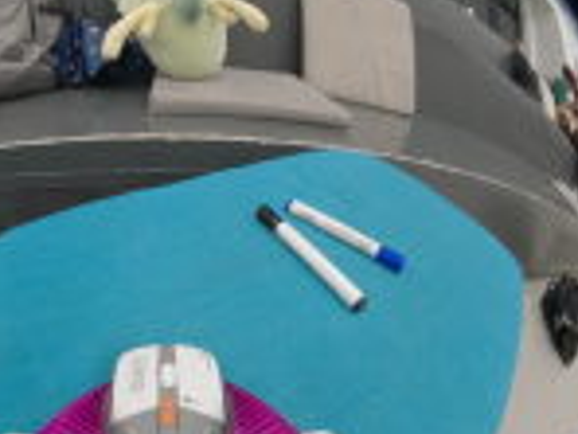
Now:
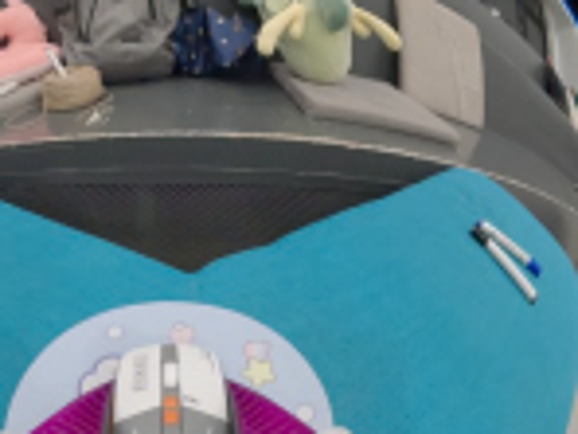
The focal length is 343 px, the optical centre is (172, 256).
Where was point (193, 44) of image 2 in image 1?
[69, 56]
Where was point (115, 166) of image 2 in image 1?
out of view
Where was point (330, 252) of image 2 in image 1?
[25, 242]
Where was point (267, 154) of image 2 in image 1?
[83, 155]
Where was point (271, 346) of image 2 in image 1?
out of view
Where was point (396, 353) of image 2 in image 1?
[9, 338]
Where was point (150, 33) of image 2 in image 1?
[30, 50]
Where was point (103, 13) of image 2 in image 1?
out of view
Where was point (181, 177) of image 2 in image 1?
[12, 184]
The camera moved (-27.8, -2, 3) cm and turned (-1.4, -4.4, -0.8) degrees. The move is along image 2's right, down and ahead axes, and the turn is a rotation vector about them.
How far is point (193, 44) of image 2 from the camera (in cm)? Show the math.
Match in image 1: (69, 56)
Lens distortion: too large to triangulate
Estimated depth ≈ 80.2 cm
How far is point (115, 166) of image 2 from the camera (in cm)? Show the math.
Match in image 1: out of view, so can't triangulate
Estimated depth ≈ 58.5 cm
